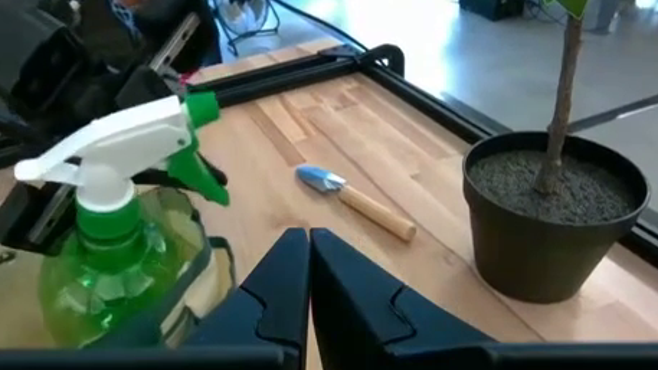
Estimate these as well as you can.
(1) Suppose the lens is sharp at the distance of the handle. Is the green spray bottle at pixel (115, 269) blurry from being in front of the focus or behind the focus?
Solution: in front of the focus
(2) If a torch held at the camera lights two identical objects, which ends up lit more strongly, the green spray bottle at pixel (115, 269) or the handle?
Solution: the green spray bottle
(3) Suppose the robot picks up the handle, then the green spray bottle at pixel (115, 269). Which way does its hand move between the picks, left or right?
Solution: left
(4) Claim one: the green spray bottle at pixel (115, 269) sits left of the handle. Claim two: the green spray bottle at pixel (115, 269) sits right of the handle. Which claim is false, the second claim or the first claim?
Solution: the second claim
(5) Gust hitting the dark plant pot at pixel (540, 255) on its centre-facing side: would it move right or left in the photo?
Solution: right
